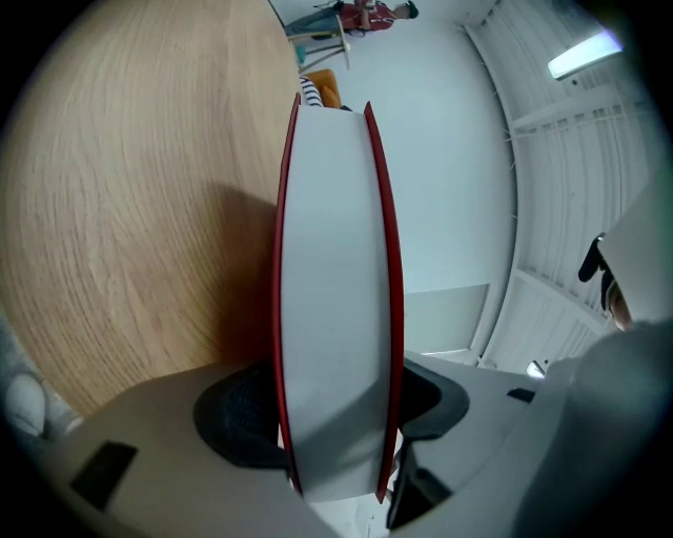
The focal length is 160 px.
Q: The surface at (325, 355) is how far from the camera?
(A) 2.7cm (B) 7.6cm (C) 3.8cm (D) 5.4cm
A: B
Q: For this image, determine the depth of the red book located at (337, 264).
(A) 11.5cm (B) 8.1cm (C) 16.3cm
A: B
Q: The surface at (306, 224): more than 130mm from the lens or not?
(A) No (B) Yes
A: A
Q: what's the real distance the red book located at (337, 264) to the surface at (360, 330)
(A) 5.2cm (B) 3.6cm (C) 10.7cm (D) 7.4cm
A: B
